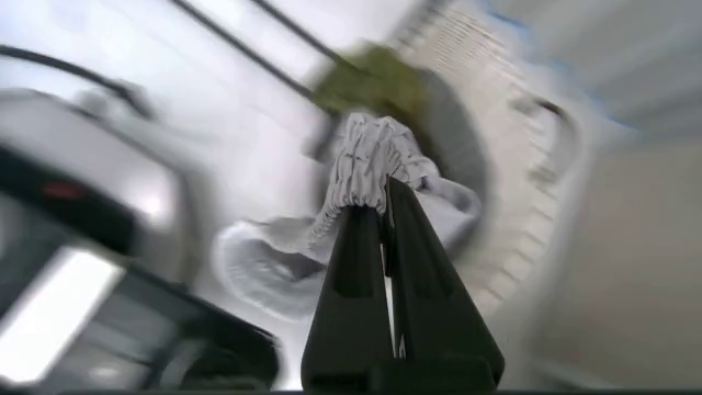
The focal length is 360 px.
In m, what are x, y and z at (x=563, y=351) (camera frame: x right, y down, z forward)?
(0.605, 0.440, 0.986)

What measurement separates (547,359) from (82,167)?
121.3 cm

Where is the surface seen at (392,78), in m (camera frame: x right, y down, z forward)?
(0.059, -0.162, 0.487)

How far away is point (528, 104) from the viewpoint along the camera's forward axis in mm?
608

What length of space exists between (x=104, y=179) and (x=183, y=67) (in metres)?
0.42

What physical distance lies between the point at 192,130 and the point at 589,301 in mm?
1181

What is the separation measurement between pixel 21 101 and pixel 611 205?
1458 mm

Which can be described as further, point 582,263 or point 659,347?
point 582,263

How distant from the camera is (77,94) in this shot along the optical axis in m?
0.80

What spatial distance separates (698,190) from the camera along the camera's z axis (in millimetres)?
927

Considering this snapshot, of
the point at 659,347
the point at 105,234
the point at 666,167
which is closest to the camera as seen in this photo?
the point at 105,234

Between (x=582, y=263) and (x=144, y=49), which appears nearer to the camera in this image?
(x=144, y=49)

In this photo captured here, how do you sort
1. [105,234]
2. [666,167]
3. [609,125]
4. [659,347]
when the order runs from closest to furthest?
1. [105,234]
2. [659,347]
3. [666,167]
4. [609,125]

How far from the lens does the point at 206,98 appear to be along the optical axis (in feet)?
2.93

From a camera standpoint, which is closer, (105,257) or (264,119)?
(105,257)

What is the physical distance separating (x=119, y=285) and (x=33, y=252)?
9.1cm

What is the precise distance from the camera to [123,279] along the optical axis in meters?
0.39

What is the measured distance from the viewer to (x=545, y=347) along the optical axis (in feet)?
3.38

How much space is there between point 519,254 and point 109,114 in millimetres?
916

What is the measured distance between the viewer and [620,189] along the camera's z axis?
1102 mm

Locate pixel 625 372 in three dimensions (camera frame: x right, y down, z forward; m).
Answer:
(0.679, 0.434, 0.853)

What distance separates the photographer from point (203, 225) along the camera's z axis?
86.2 centimetres

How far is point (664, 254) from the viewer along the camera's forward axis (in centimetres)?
91.7
